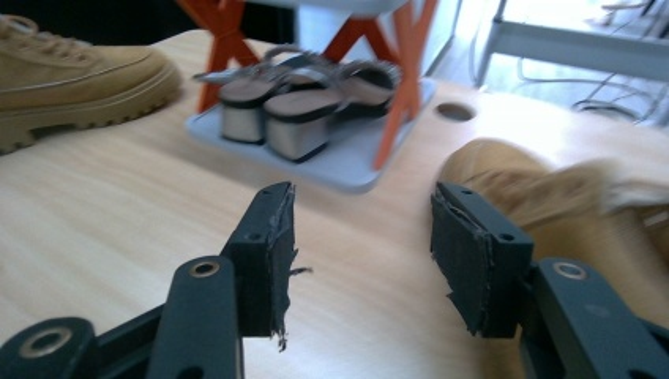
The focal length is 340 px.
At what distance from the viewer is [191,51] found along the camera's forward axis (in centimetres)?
59.9

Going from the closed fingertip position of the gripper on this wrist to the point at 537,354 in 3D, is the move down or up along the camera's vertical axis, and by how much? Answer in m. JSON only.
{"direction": "down", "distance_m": 0.025}

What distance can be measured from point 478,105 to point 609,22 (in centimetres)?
308.2

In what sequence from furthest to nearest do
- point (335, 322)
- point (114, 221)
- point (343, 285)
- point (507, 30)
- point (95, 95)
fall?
point (507, 30) > point (95, 95) > point (114, 221) > point (343, 285) > point (335, 322)

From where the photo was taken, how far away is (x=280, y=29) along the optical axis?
1402 mm

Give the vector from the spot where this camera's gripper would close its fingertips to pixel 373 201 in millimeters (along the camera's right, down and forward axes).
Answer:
(28, 5, 211)

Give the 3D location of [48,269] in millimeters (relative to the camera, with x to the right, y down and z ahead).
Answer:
(-224, 63, 267)

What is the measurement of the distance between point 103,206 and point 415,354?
300mm

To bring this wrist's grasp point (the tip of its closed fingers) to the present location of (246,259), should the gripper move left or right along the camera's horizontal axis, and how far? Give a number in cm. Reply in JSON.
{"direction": "left", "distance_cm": 2.7}

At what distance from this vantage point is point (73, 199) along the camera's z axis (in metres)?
0.32

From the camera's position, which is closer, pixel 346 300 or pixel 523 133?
pixel 346 300

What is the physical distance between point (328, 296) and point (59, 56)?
39.4cm

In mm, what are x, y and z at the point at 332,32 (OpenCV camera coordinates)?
(-8, -825, 1809)

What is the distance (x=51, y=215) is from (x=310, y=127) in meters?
0.25

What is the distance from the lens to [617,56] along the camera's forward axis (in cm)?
138.0

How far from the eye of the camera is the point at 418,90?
15.24 inches

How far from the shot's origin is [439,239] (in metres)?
0.10

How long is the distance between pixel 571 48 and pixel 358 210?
161.2 centimetres

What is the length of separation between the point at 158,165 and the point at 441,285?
0.30m

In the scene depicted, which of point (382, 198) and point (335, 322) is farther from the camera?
point (382, 198)

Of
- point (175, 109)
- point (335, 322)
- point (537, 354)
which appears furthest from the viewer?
point (175, 109)

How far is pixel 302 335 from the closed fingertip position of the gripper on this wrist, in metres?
0.15

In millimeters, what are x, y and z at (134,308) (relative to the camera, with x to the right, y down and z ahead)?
(-141, 86, 243)

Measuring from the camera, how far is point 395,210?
1.032ft

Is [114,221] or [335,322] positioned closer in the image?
[335,322]

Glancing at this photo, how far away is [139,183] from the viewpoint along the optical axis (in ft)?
1.12

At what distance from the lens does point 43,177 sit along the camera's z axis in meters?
0.35
